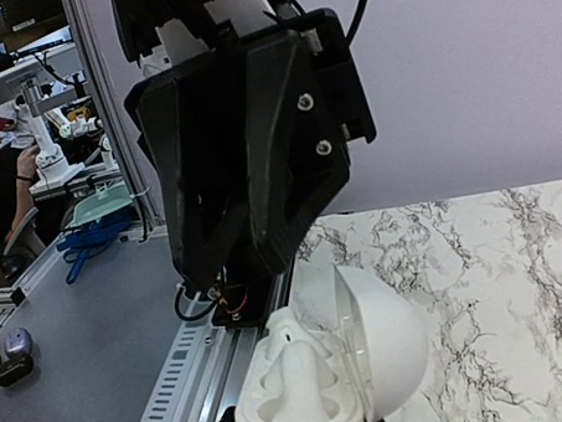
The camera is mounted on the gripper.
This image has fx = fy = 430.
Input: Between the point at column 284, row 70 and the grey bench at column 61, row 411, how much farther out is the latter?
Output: About 29.5 cm
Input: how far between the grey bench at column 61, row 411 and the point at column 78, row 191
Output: About 91.7 cm
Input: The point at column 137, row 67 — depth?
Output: About 68.3 cm
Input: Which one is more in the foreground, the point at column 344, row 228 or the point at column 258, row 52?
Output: The point at column 258, row 52
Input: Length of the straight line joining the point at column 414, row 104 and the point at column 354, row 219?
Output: About 20.8 cm
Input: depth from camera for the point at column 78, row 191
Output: About 122.3 cm
